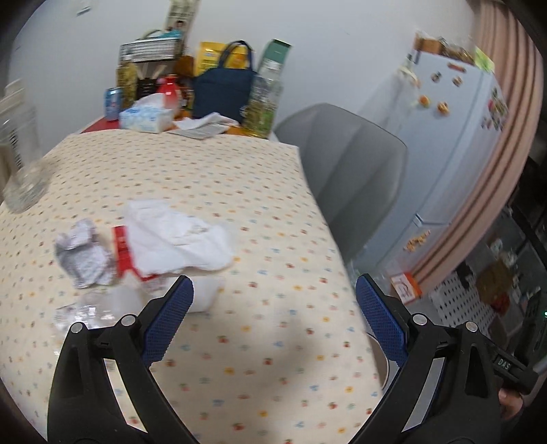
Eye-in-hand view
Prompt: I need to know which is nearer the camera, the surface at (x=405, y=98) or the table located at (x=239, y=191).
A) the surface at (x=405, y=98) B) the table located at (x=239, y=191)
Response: B

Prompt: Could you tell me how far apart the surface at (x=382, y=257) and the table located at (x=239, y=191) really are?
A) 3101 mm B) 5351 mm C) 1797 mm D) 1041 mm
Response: D

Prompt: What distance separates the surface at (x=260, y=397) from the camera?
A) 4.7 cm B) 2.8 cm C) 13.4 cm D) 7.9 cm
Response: C

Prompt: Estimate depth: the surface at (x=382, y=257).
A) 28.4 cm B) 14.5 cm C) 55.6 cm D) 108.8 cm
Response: D

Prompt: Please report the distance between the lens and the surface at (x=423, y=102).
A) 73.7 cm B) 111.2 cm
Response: A

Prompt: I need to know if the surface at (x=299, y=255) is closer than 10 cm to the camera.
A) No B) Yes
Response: A

